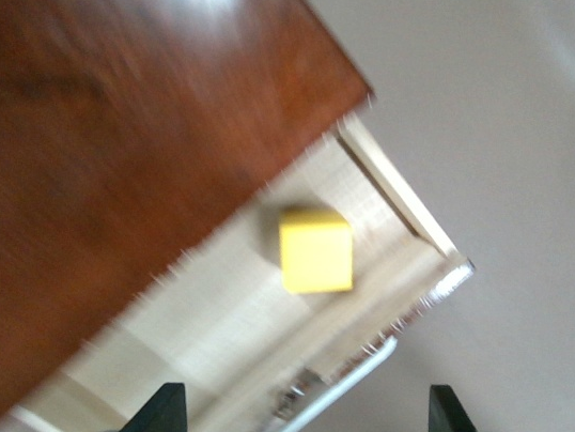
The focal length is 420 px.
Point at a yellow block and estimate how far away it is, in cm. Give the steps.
Pixel: (314, 236)
Endpoints: (280, 251), (352, 251)
Span in the image = 352 - 280 = 72 px
Real span ≈ 5.2 cm
Depth = focal length × real span / span in the image = 420 × 5.2 / 72 = 30.3 cm
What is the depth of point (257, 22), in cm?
22.0
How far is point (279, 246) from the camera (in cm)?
34.3
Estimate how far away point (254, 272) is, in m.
0.346
